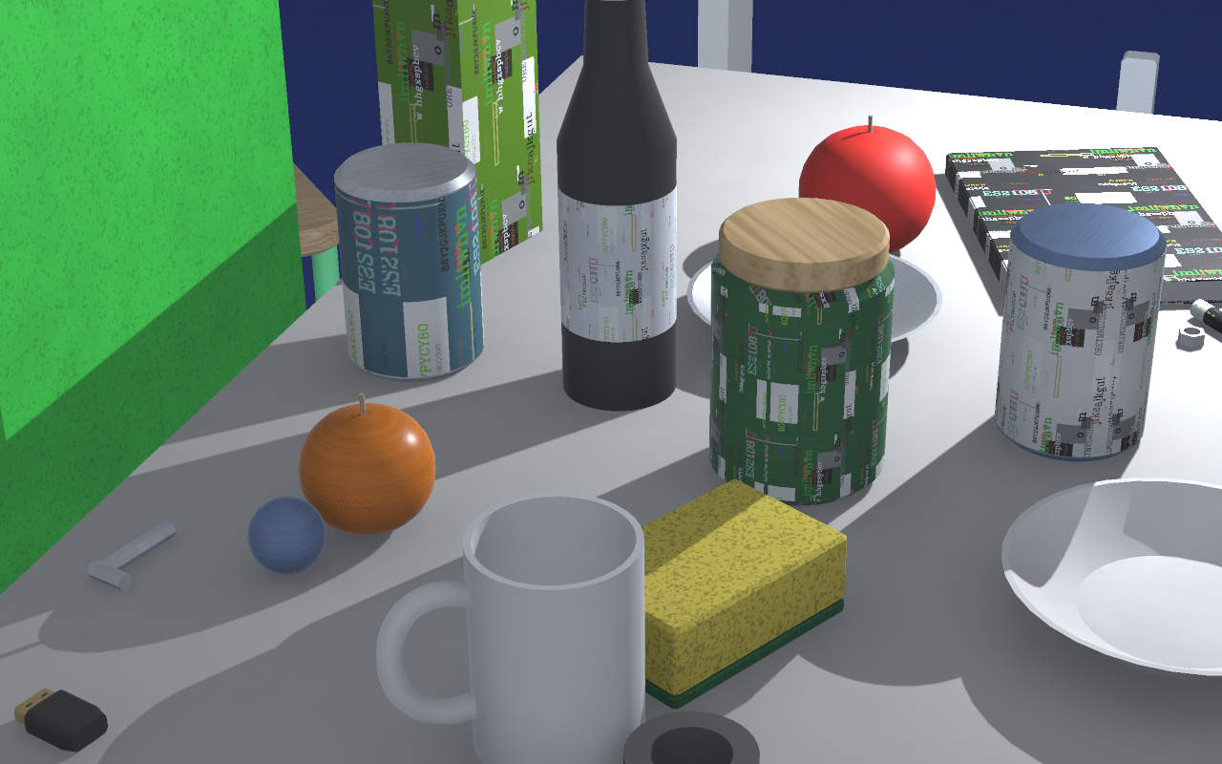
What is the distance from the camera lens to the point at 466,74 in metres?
1.174

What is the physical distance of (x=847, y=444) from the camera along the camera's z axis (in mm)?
972

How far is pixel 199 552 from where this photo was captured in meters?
0.960

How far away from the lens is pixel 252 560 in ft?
3.128

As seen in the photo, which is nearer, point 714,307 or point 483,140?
point 714,307

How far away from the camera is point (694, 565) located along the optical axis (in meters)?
0.872

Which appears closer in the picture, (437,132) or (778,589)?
(778,589)

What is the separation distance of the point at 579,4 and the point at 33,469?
310.7cm

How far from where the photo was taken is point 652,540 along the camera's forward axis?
0.890 meters

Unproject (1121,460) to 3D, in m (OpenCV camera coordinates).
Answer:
(0.251, 0.039, 1.023)

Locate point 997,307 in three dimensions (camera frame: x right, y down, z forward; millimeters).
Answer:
(219, -42, 1177)

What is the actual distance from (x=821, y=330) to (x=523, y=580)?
0.644 ft

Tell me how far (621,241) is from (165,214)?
0.603 meters

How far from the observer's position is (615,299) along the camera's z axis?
1.044 m

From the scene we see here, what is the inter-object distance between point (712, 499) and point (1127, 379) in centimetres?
22.7

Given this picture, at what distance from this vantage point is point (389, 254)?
1.067m

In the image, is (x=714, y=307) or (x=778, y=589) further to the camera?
(x=714, y=307)
